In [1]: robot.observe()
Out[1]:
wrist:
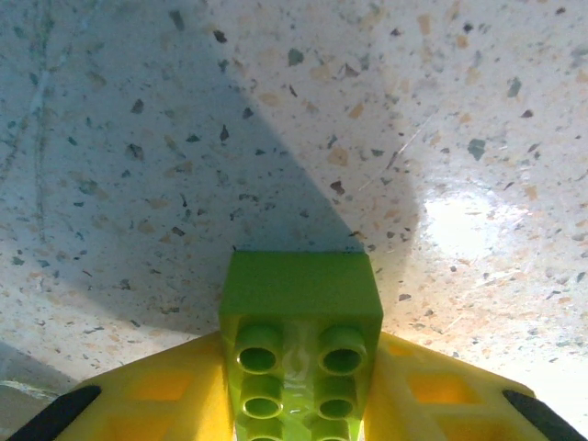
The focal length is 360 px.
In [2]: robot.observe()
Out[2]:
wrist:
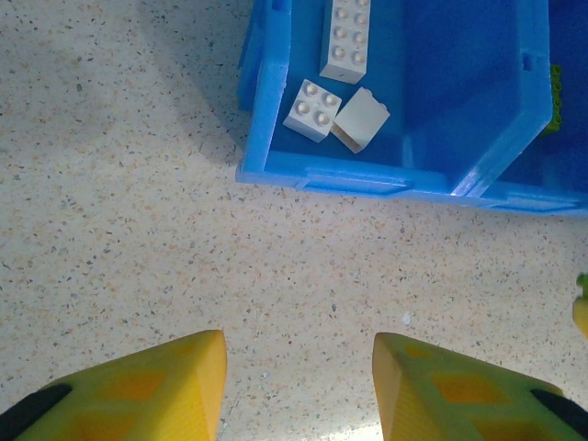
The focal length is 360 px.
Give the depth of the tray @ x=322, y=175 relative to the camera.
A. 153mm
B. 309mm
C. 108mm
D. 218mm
D
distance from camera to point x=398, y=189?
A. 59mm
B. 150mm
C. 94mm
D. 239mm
D
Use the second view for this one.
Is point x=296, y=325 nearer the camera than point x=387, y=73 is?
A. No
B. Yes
B
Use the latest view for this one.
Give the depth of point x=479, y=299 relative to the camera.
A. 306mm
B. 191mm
A
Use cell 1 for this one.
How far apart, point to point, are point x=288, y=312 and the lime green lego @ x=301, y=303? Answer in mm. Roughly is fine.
3mm
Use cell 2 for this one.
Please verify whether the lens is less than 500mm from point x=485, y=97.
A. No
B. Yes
B
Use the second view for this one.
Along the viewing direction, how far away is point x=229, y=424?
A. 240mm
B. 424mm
A
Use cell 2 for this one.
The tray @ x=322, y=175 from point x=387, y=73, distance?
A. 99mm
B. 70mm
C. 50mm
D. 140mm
D
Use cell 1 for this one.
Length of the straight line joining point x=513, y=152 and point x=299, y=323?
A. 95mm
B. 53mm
B
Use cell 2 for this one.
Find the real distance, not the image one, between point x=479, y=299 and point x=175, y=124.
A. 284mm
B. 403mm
A
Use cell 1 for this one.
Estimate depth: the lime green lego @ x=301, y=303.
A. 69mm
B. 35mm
A
